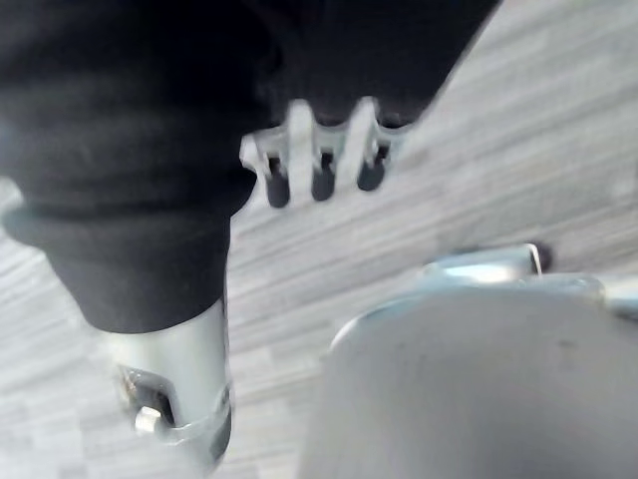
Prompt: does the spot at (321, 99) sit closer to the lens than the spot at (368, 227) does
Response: yes

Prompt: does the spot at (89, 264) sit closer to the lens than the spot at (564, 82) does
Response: yes

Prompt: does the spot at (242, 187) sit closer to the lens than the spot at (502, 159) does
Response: yes

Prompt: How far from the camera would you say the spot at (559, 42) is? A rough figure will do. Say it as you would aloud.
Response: forty-nine centimetres

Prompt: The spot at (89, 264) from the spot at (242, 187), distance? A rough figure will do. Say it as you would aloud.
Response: four centimetres

